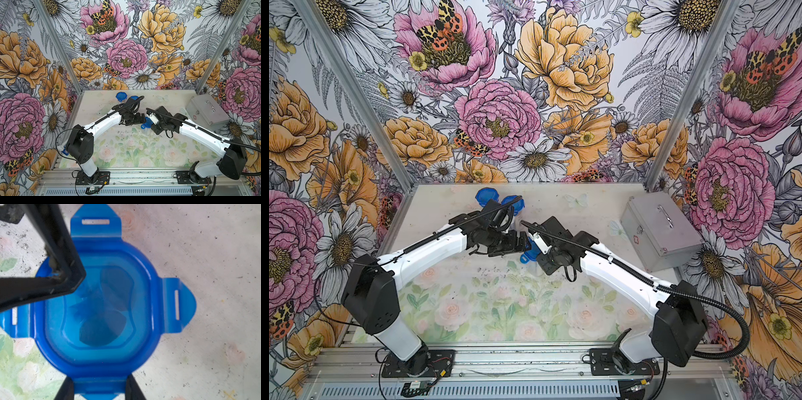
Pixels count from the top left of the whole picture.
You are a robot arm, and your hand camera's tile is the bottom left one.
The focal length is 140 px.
The spot at (207, 398) is at a depth of 0.281 m.
Between the spot at (35, 380) and the spot at (226, 361), the more distant from the lens is the spot at (226, 361).
Relative to the camera, the spot at (192, 209) sits at a depth of 0.274 m.
